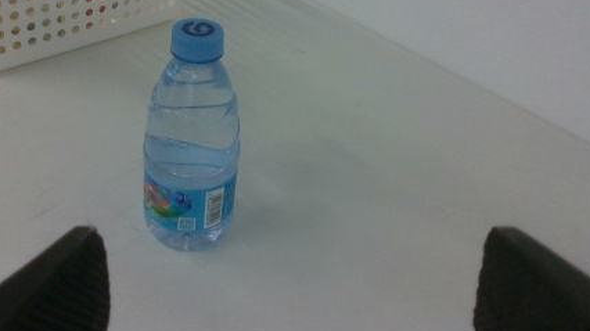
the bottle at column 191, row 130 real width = 5.8 centimeters
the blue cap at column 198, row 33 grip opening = 3.0 centimeters
